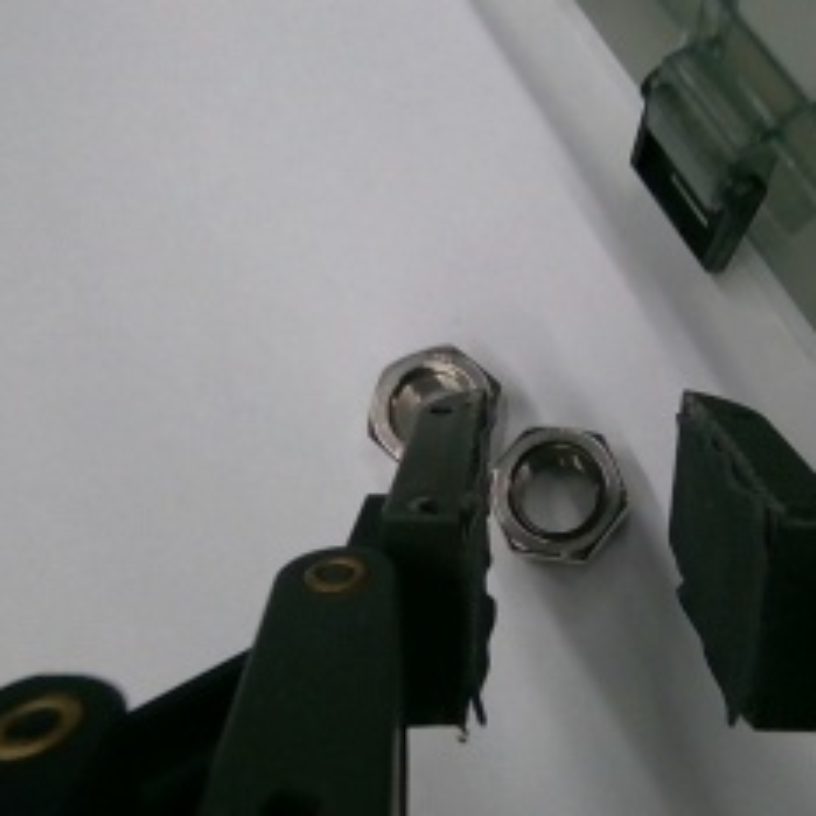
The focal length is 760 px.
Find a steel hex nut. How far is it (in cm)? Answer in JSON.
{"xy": [432, 372], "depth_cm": 12.9}
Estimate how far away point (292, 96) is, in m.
0.16
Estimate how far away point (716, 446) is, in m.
0.08
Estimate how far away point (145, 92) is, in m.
0.17
